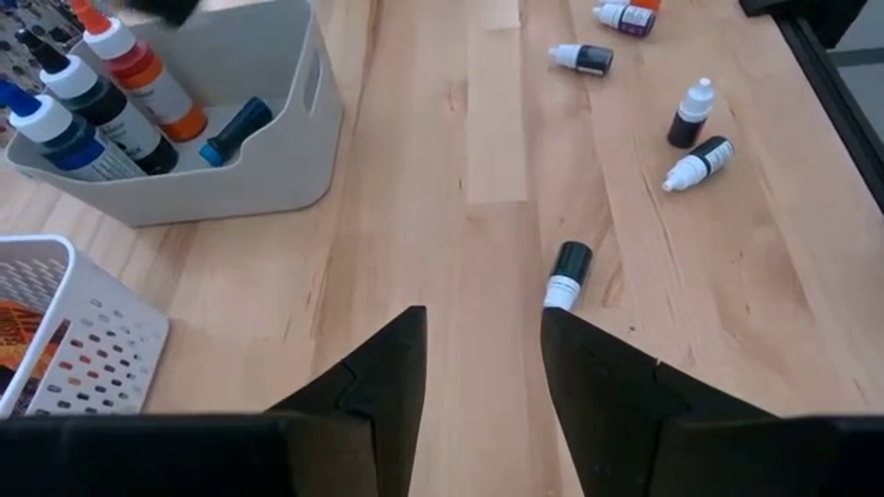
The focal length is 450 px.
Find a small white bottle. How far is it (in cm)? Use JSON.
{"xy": [710, 156], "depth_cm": 27.4}
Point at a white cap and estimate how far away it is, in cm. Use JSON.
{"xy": [44, 124], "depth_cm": 27.0}
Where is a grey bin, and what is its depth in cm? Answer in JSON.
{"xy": [246, 53], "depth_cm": 35.5}
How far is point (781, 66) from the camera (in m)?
0.325
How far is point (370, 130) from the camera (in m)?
0.357
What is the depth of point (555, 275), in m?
0.253
